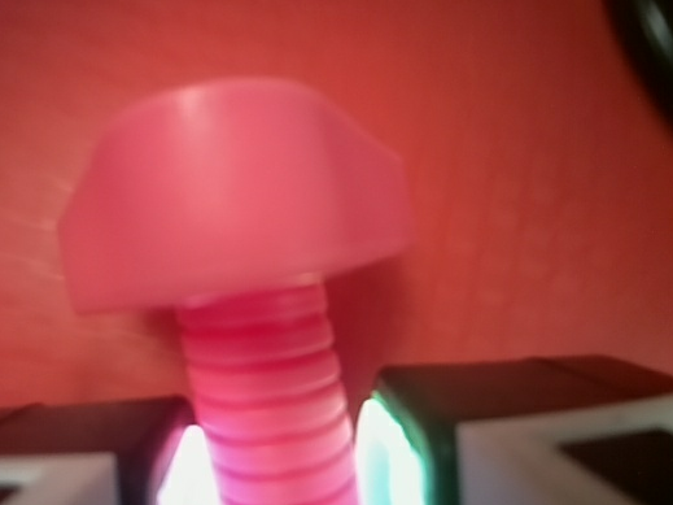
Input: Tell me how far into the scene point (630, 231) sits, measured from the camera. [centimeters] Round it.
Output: about 10 centimeters
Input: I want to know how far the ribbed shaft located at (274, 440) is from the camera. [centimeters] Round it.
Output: about 6 centimeters
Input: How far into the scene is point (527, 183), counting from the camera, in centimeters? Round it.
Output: about 10 centimeters
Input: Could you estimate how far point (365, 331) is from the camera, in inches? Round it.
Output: about 3 inches
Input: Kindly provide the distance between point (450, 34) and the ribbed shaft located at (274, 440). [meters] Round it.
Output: about 0.09 meters
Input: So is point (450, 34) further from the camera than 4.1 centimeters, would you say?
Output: yes
